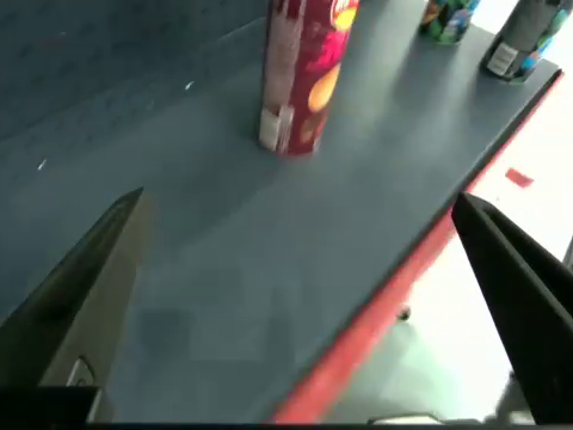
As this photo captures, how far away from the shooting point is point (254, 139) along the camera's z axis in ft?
1.343

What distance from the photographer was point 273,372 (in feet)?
0.881

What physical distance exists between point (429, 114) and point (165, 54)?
301 millimetres

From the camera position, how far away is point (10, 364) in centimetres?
6.5

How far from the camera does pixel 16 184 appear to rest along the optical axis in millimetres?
331

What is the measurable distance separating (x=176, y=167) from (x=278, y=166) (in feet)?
0.326

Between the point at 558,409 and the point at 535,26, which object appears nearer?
the point at 558,409

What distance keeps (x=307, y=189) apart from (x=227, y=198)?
7.6cm

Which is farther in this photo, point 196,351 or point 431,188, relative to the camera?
point 431,188

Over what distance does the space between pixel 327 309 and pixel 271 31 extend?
218 millimetres

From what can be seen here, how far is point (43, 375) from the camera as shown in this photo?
0.209 ft

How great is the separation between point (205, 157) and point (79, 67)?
0.131 m

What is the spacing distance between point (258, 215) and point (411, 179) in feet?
0.526

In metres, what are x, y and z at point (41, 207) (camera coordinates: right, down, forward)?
(-0.211, -0.006, 0.332)

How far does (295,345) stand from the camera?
0.281 meters

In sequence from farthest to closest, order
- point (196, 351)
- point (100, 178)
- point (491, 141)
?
1. point (491, 141)
2. point (100, 178)
3. point (196, 351)

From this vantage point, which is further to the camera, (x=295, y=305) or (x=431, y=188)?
(x=431, y=188)

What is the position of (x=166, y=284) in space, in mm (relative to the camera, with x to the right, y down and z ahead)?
(-92, 55, 300)

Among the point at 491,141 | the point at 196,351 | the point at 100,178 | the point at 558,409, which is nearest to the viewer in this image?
the point at 558,409

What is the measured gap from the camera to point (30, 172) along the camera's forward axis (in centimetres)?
33.6

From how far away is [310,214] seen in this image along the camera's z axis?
356 mm

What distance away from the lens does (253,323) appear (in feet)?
0.948

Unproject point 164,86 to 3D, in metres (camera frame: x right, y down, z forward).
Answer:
(-0.126, -0.132, 0.403)
